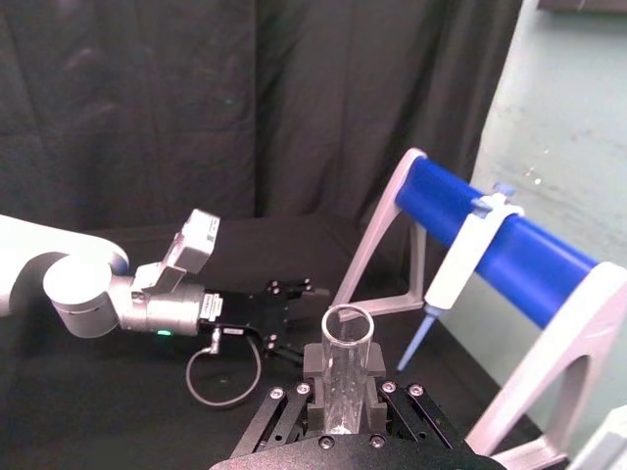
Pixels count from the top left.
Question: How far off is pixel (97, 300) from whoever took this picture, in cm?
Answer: The depth is 37.8 cm.

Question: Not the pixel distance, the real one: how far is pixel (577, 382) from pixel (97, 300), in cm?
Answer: roughly 46.6 cm

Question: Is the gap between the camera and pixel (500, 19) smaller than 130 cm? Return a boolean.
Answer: True

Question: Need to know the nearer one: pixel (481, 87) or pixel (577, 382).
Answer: The closer one is pixel (577, 382).

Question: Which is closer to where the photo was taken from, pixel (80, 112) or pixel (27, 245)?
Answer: It looks like pixel (27, 245) is nearer.

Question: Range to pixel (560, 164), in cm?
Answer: It's about 71.0 cm away.

